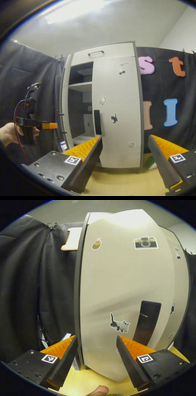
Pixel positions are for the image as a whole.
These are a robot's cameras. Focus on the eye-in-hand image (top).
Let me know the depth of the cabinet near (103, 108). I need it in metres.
It's 0.477 metres away.
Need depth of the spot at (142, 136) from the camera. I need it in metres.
Roughly 0.396 metres.
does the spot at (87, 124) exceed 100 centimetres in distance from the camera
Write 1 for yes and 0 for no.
0
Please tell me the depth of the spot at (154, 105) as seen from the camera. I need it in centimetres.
70.7 centimetres.
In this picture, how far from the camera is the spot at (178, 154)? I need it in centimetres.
Looks like 4.6 centimetres.
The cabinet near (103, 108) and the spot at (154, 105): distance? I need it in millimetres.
About 542 millimetres apart.
